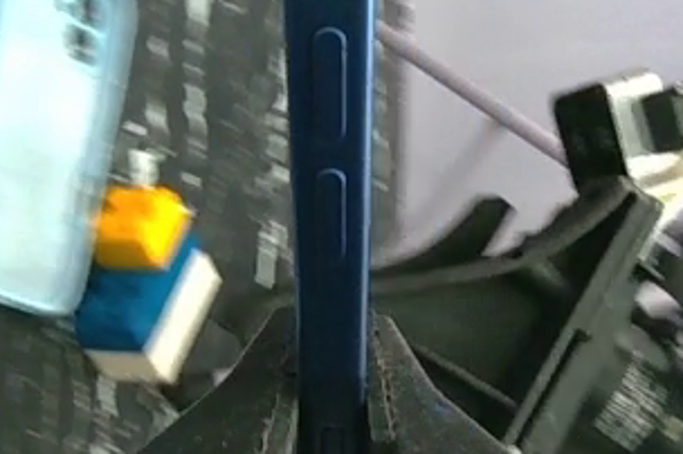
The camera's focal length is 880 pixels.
the toy brick block at (144,221) real width:
3.9 centimeters.
